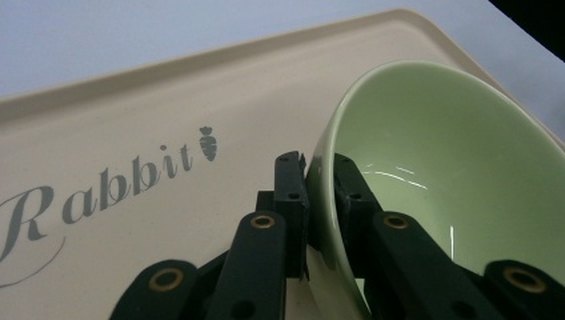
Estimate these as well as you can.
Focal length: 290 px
How distant is the point at 276,248 from the green bowl at 452,160, in inches? Roughly 4 inches.
which one closer to camera, the green bowl at 452,160 or the point at 276,248? That's the point at 276,248.
Which one's nearer, the point at 429,79 or the point at 457,138? The closer one is the point at 429,79.
Seen from the camera, which is farther off, the point at 120,251 or the point at 100,56? The point at 100,56 sits farther back.
does the point at 307,107 sit closer to the lens than the point at 408,148 does
True or false? false
